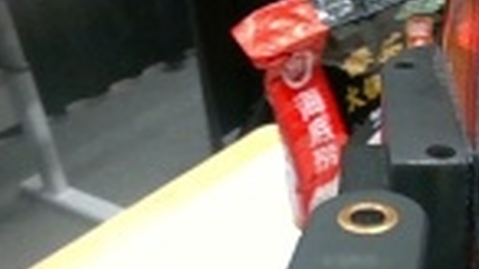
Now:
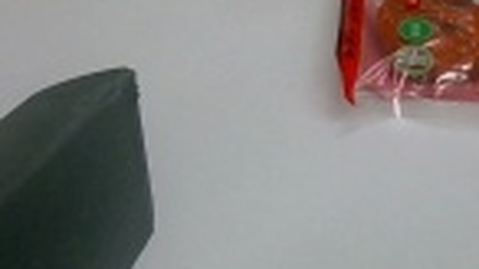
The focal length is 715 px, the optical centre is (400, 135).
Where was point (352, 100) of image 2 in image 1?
out of view
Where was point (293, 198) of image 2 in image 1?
out of view
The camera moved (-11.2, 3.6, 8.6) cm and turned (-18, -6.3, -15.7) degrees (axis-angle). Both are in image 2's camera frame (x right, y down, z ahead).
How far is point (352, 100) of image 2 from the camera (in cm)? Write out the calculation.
Match in image 1: out of view, so can't triangulate
Estimated depth ≈ 33.0 cm
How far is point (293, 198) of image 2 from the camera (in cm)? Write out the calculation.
Match in image 1: out of view, so can't triangulate
Estimated depth ≈ 30.2 cm
